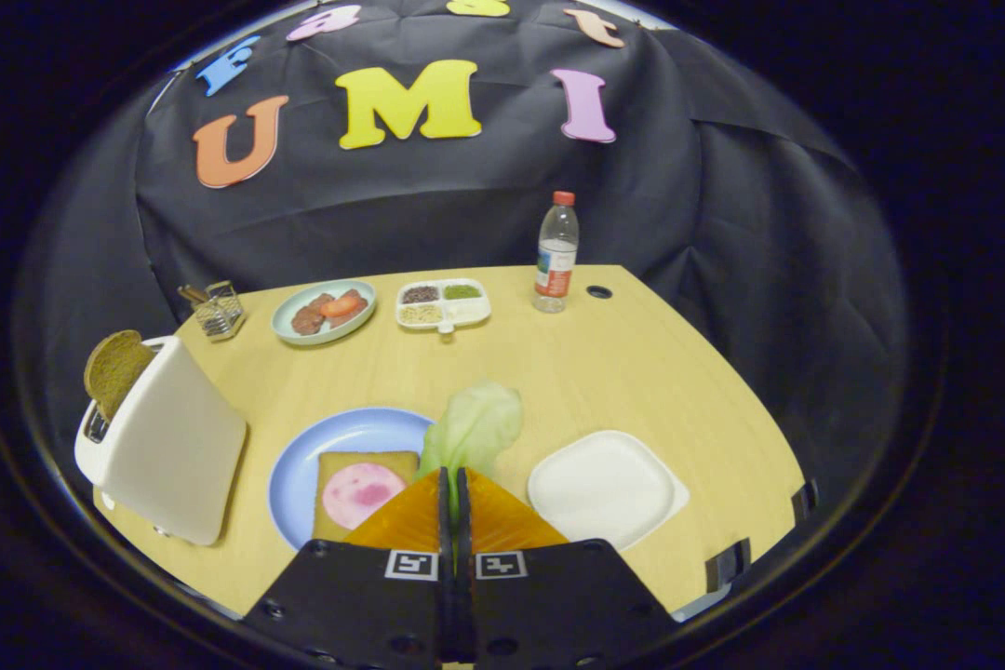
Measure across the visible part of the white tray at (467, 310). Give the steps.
Actual size ≈ 16.3 cm
Edges: (396, 310), (488, 302)
Size in the image = √((488 - 396)² + (310 - 302)²) = 92 px
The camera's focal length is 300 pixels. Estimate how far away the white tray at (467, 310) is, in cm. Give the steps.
Depth = focal length × actual size / size in the image = 300 × 16.3 / 92 = 53.2 cm
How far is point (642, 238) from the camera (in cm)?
77.2
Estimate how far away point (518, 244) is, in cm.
79.2
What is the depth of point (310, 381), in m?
0.38
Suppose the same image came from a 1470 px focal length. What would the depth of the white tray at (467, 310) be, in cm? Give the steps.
Depth = focal length × actual size / size in the image = 1470 × 16.3 / 92 = 260.4 cm
